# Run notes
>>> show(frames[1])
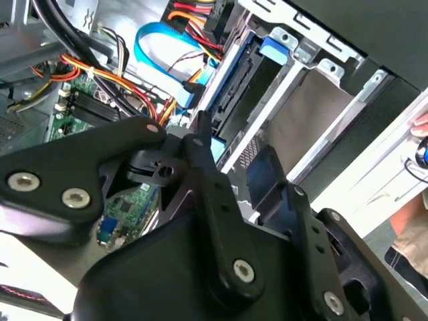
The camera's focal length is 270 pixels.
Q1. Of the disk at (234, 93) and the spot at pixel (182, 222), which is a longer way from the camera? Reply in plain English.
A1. That would be the disk at (234, 93).

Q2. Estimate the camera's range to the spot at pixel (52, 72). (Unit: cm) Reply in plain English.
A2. The camera is 28.0 cm from the spot at pixel (52, 72).

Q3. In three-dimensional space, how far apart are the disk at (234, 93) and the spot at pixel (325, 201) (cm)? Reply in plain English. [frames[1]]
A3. Roughly 30.8 cm.

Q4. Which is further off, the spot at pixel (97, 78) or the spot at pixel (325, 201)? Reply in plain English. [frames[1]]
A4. I'd go with the spot at pixel (325, 201).

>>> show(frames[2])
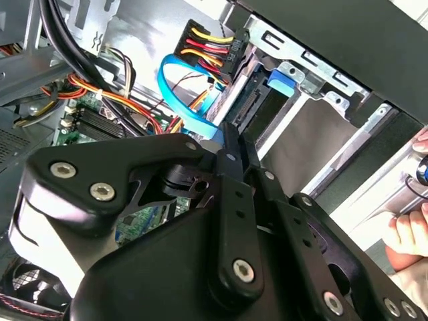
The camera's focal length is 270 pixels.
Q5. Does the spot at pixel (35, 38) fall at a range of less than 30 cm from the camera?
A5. Yes.

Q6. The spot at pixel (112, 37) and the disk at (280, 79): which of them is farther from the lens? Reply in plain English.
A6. The spot at pixel (112, 37), it's more distant.

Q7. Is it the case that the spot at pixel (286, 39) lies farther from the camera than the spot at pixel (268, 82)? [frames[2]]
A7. No.

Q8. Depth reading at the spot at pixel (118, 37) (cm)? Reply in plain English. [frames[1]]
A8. Somewhere near 25.8 cm.

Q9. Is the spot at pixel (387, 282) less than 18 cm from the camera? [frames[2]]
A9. Yes.

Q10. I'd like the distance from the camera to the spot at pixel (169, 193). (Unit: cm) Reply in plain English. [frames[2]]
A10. The camera is 11.4 cm from the spot at pixel (169, 193).

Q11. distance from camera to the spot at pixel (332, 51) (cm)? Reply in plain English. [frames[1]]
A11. About 14.5 cm.

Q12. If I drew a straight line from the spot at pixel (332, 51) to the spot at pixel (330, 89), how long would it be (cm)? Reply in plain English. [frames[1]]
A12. approx 8.4 cm

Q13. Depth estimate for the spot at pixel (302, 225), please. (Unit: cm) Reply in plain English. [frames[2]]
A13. I'd estimate 9.1 cm.

